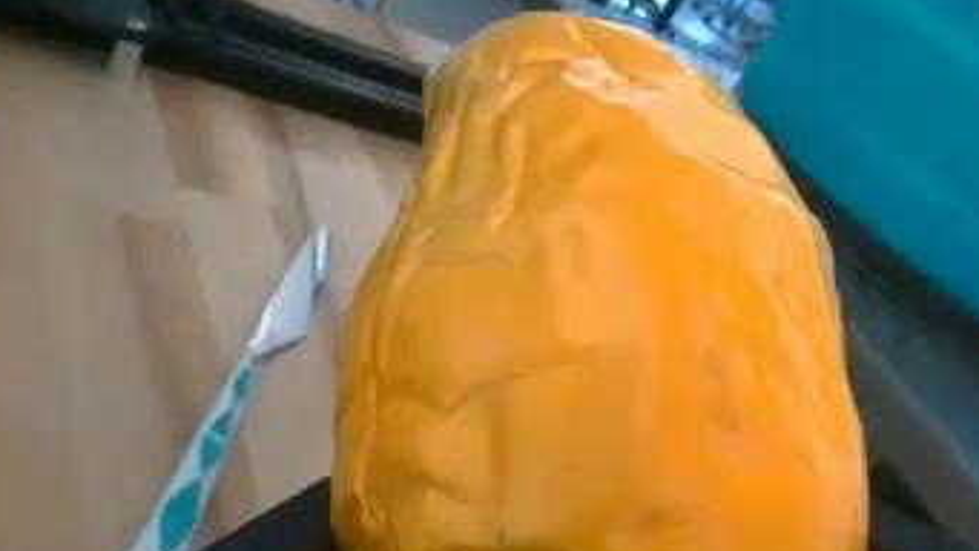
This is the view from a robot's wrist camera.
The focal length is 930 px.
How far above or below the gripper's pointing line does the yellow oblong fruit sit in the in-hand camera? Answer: 2.2cm up relative to the gripper axis.
